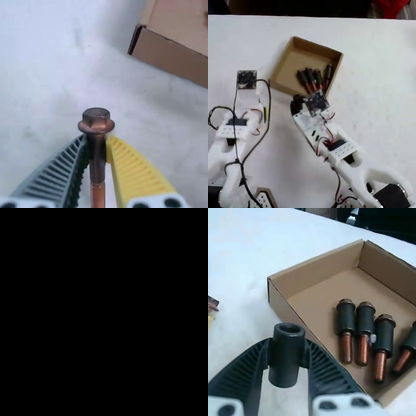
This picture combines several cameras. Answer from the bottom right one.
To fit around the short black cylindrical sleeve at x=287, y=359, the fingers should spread 21 millimetres.
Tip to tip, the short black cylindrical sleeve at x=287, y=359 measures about 40 millimetres.
